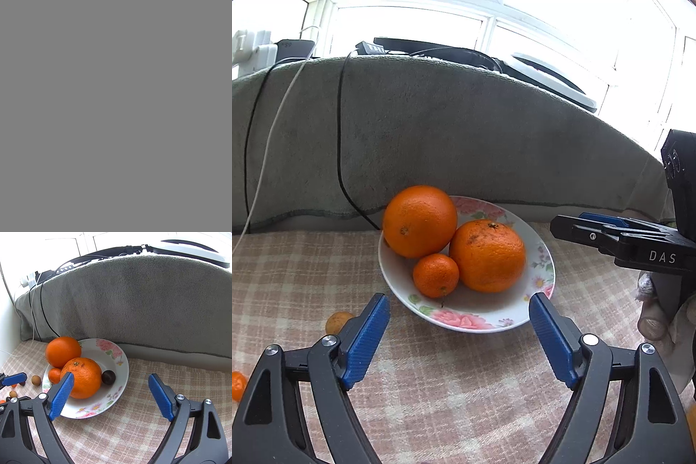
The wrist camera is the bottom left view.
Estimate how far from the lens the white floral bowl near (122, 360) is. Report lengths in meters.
0.196
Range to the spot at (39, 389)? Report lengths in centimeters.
20.5
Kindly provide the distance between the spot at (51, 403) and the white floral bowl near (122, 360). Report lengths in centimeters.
14.6
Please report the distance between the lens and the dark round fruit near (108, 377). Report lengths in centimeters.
17.4
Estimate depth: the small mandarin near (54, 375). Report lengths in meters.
0.175
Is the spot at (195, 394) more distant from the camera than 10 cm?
yes
